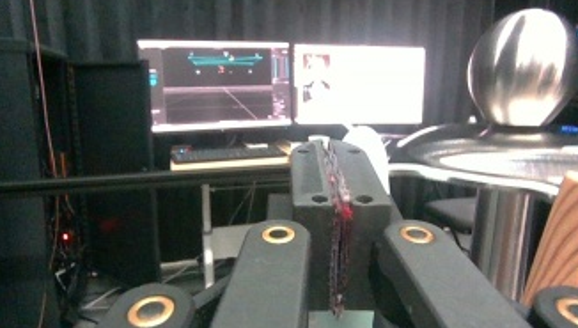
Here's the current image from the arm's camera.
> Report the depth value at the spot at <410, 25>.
about 85.9 in
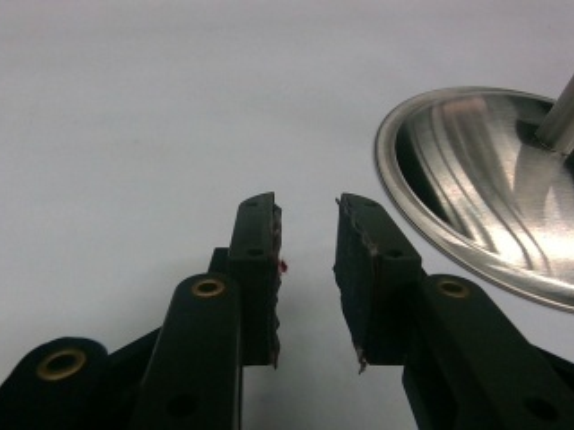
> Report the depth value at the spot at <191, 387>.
about 1.9 in
